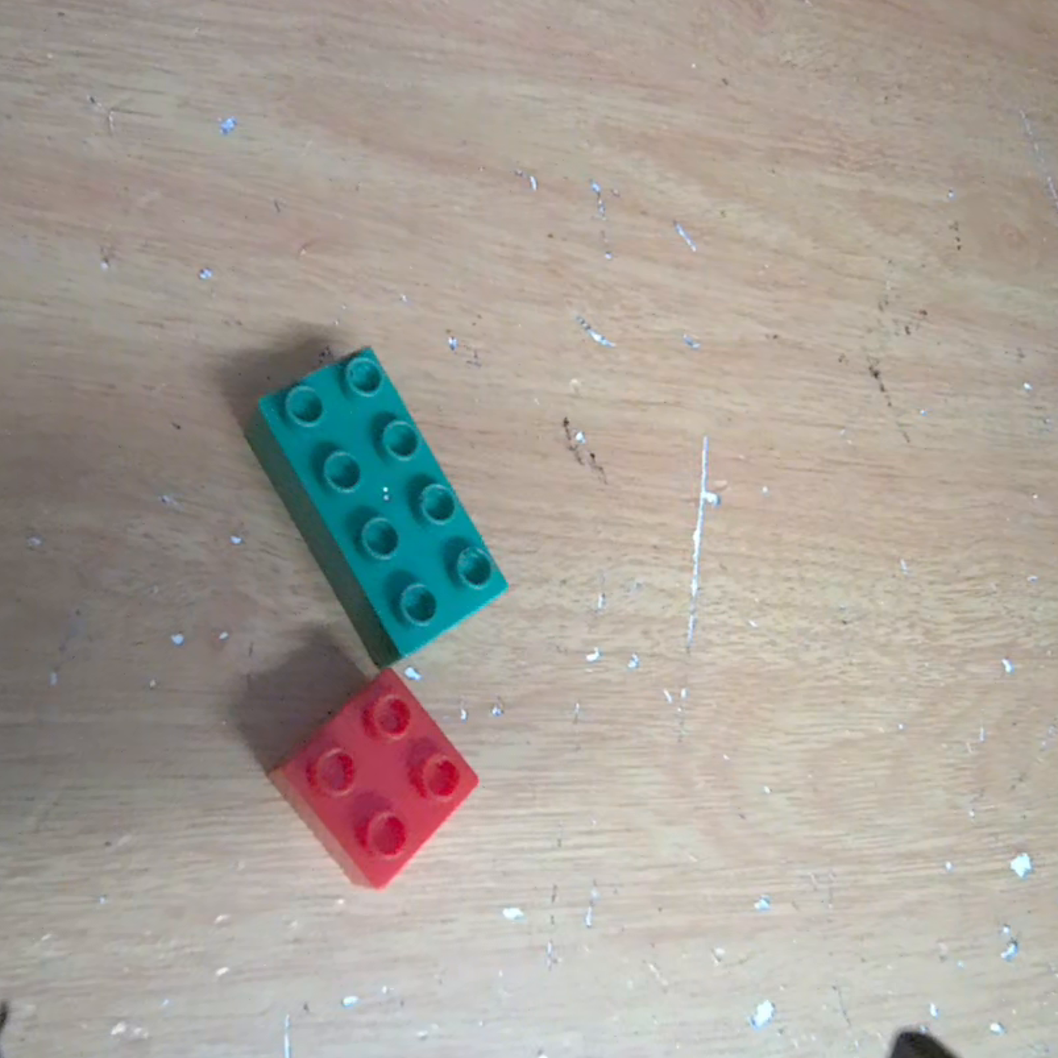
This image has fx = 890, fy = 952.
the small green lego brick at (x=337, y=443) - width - 3.6 centimetres.
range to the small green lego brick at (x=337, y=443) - 20.6 centimetres.
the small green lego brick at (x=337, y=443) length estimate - 6.3 centimetres.
